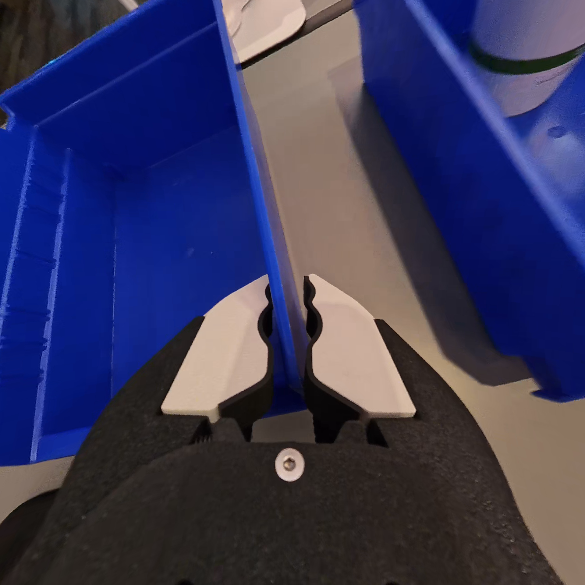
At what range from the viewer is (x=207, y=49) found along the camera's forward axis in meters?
0.203

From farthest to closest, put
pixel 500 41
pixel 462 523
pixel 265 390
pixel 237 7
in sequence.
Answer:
pixel 237 7, pixel 500 41, pixel 265 390, pixel 462 523

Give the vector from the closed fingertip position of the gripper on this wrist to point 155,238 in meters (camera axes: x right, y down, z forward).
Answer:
(-0.138, -0.047, 0.105)

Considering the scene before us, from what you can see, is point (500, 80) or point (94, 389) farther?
point (94, 389)

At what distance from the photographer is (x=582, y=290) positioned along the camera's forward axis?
0.083 meters

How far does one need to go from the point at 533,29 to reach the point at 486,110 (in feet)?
0.310

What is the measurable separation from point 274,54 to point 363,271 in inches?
11.21

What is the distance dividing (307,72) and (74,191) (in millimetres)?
264

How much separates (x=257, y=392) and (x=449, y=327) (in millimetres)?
146

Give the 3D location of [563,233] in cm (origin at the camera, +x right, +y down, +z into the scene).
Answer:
(9.1, -2.0, 8.2)

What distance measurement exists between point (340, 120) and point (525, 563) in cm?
28.1

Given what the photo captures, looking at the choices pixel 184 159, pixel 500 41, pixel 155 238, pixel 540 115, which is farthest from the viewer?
pixel 184 159

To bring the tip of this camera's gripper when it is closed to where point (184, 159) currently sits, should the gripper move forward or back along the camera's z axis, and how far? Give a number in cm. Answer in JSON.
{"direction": "forward", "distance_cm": 12.5}

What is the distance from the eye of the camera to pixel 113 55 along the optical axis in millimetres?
194

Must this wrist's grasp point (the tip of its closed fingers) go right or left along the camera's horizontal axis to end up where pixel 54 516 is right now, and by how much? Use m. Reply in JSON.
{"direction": "left", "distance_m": 0.043}

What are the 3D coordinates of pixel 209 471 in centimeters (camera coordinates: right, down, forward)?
(-1.6, 3.5, 4.8)

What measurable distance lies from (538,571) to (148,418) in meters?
0.080

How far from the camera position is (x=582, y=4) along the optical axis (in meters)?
0.120

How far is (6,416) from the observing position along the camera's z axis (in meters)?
0.153

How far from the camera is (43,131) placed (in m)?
0.226

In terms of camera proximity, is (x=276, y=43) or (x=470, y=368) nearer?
(x=470, y=368)

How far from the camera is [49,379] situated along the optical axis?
17.7cm

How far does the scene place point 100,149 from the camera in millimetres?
253

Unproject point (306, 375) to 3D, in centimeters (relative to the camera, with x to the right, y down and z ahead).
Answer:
(0.4, 2.5, 7.5)

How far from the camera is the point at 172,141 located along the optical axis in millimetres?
264

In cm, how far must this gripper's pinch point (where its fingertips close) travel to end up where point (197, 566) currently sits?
11.9

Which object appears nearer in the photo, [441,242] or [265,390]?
[265,390]
